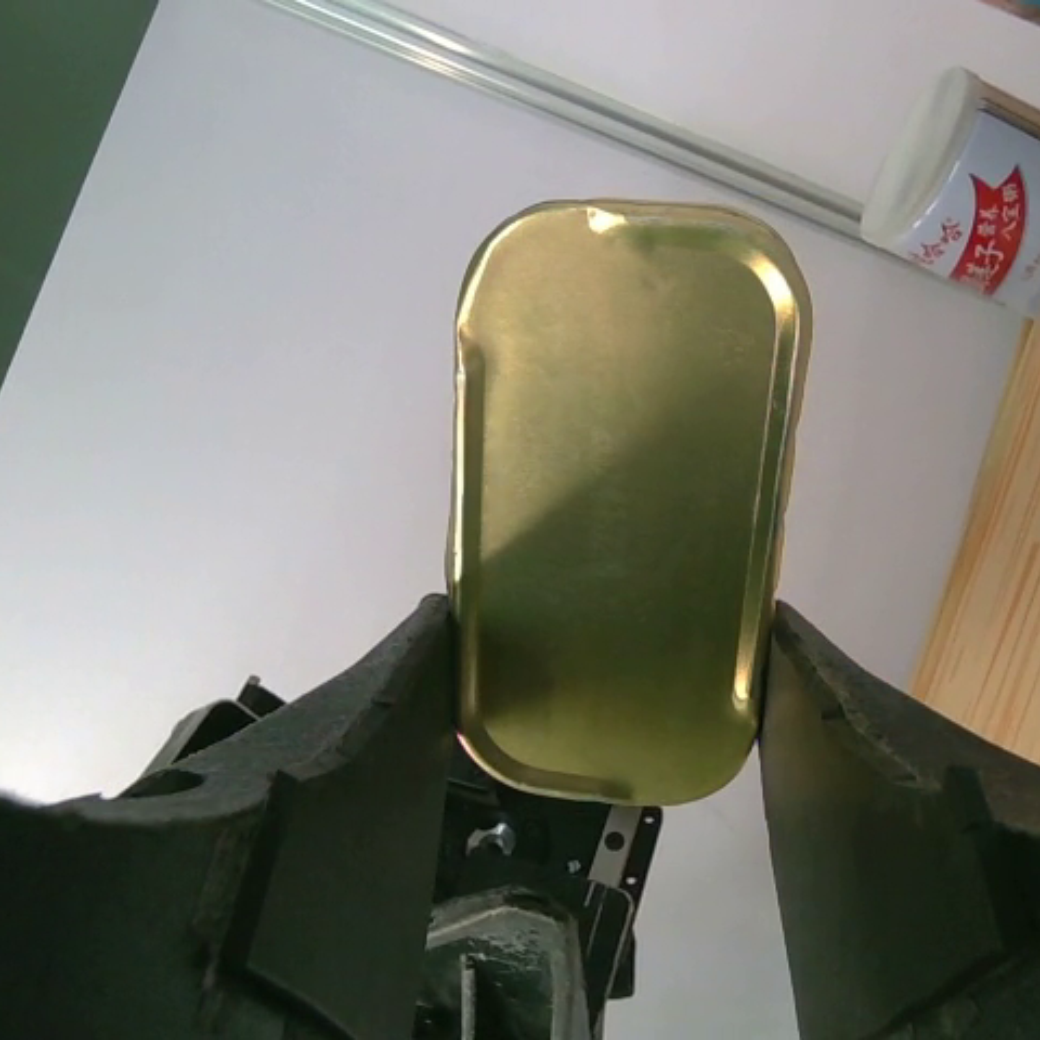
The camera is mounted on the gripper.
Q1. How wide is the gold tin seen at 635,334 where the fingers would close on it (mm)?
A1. 48 mm

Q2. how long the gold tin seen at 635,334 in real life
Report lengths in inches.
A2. 4 in

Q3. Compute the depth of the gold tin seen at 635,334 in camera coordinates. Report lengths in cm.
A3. 11 cm

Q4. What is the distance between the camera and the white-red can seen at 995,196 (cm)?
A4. 29 cm

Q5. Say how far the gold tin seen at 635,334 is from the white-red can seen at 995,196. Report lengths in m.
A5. 0.24 m

